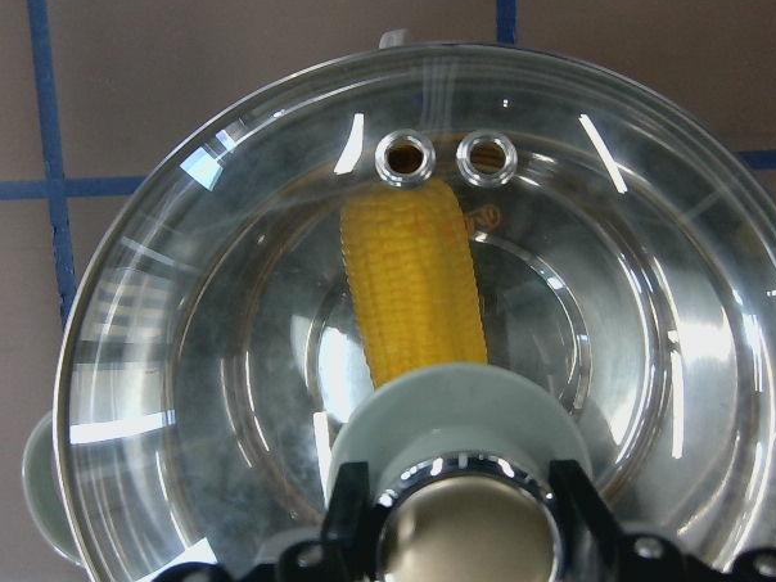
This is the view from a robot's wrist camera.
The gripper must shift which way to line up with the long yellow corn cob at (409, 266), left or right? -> Pretty sure it's left.
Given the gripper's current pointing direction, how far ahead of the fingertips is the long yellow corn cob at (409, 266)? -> Close to 7cm.
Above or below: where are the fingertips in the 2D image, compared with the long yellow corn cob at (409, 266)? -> In the 2D image, the fingertips are below the long yellow corn cob at (409, 266).
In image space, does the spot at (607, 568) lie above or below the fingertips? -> The spot at (607, 568) appears below the fingertips in the camera image.
